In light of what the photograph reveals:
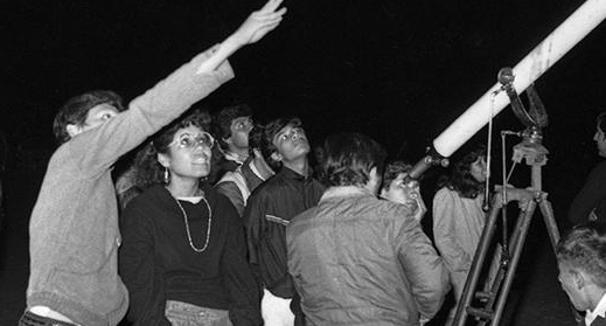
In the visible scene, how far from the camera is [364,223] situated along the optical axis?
342cm

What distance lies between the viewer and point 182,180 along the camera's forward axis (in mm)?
3844

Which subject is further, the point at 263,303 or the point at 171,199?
the point at 263,303

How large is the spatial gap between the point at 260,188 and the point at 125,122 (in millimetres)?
1987

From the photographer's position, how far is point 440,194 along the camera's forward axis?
19.1 ft

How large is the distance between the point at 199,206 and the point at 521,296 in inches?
242

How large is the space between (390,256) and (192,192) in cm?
100

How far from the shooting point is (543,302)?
8929 millimetres

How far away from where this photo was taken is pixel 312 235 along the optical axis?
3510mm

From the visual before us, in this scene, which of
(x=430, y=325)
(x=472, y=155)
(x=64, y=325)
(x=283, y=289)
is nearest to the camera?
(x=64, y=325)

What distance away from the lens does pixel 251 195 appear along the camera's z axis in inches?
190

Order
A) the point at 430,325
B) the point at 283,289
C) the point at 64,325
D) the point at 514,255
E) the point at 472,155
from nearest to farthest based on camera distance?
the point at 64,325 < the point at 514,255 < the point at 283,289 < the point at 472,155 < the point at 430,325

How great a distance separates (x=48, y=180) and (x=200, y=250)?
3.03ft

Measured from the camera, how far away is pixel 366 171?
11.9ft

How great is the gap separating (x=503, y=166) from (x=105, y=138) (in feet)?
5.66

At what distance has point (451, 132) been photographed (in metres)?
3.84

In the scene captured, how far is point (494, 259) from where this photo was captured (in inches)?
262

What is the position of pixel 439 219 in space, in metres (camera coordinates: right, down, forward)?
(0.92, 0.38, 5.73)

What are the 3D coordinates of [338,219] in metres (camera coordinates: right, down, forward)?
(0.14, 0.23, 3.47)

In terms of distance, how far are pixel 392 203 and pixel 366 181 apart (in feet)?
0.72

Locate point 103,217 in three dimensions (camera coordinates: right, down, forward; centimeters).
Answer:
(-72, 20, 311)

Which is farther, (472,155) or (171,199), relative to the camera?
(472,155)

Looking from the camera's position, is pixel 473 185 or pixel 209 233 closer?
pixel 209 233
